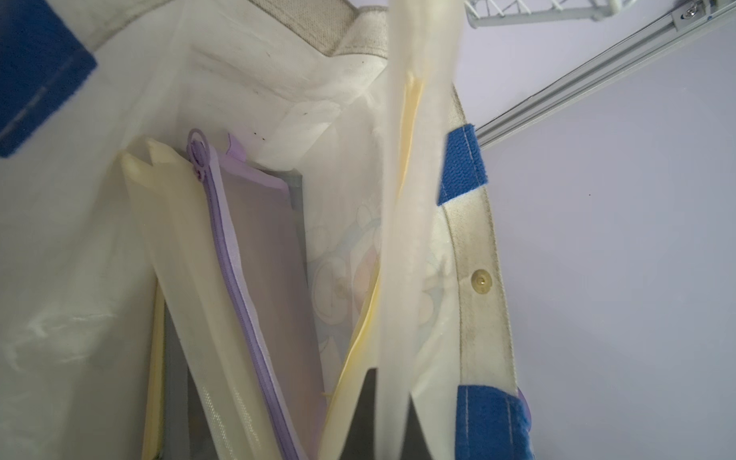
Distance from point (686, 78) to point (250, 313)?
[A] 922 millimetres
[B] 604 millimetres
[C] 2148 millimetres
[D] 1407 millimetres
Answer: [B] 604 millimetres
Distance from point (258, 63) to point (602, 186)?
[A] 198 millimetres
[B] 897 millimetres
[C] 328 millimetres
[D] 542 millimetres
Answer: [D] 542 millimetres
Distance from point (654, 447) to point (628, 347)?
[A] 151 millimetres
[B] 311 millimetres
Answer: [A] 151 millimetres
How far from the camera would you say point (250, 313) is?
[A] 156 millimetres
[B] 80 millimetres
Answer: [A] 156 millimetres
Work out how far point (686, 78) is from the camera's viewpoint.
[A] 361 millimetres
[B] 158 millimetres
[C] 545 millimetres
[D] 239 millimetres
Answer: [A] 361 millimetres
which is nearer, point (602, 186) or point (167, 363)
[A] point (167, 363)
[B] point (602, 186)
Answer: [A] point (167, 363)
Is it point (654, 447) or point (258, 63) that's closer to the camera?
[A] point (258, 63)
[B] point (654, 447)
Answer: [A] point (258, 63)
